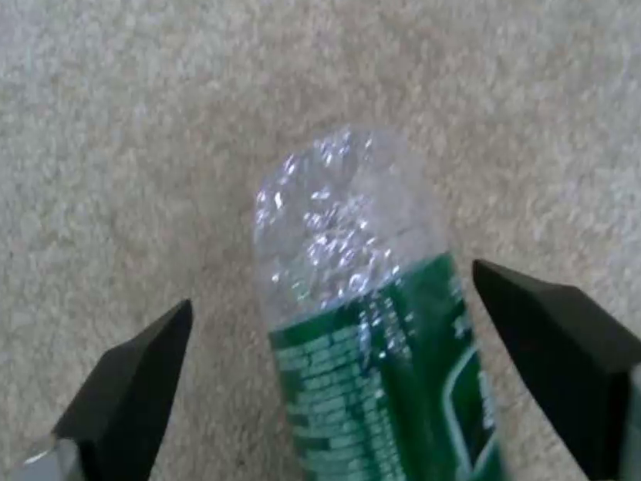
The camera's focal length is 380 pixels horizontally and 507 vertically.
### How much further from the camera does the spot at (x=30, y=248) appear to be than the green label located at (x=369, y=320)? No need to be exact. Answer in a sentence.
The difference in camera distance, the spot at (x=30, y=248) minus the green label located at (x=369, y=320), is 6 centimetres.

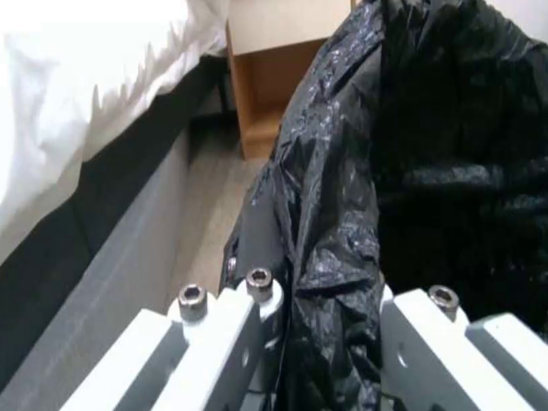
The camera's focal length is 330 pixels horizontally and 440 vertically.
### How much further from the camera does the spot at (x=207, y=36) appear to be than the spot at (x=87, y=76)? No need to be exact. Answer in a sentence.
The difference in camera distance, the spot at (x=207, y=36) minus the spot at (x=87, y=76), is 46 centimetres.

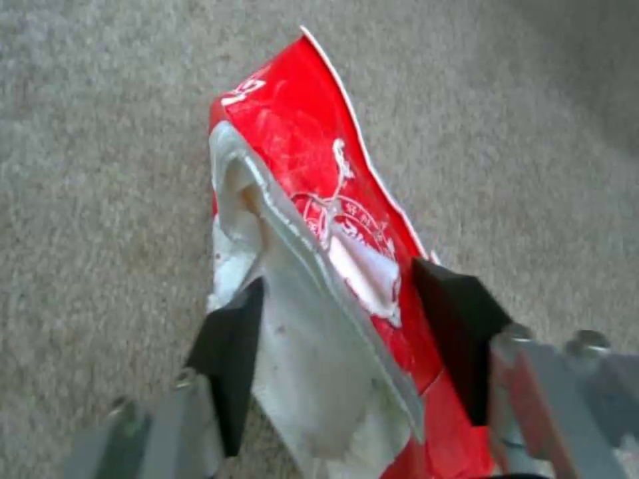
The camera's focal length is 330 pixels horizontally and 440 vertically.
### How much further from the camera does the spot at (x=427, y=179) appear to be than the spot at (x=174, y=317)? No need to be exact. Answer in a sentence.
The difference in camera distance, the spot at (x=427, y=179) minus the spot at (x=174, y=317), is 5 centimetres.

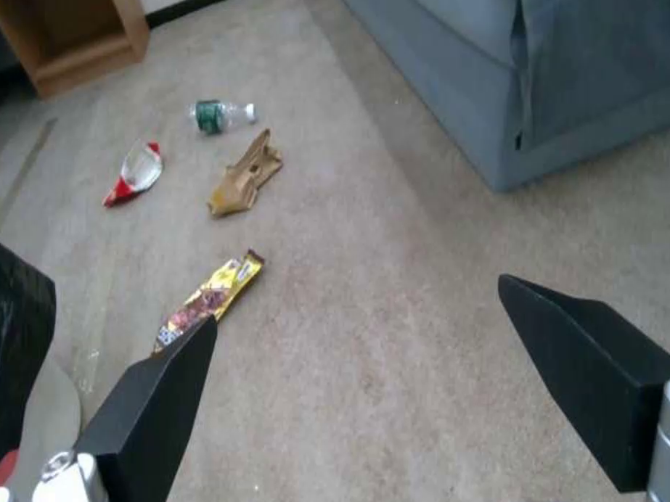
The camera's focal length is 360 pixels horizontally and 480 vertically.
### How much further from the camera does the gold wrapper located at (x=210, y=299) appear to be than the spot at (x=576, y=361)? No need to be exact. Answer in a sentence.
The difference in camera distance, the gold wrapper located at (x=210, y=299) minus the spot at (x=576, y=361), is 49 centimetres.

